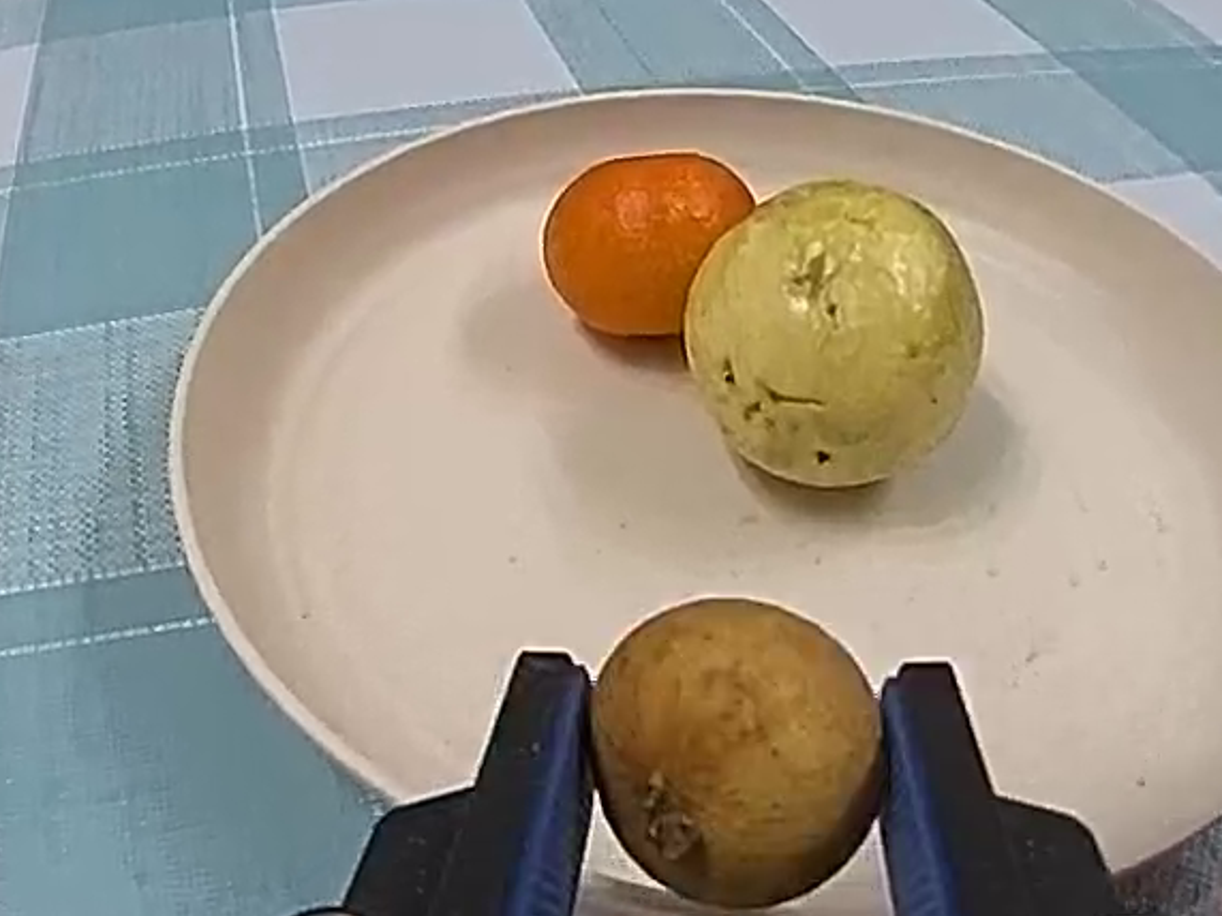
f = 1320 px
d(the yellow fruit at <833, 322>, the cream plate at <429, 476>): 7.4 cm
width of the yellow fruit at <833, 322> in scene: 4.6 cm
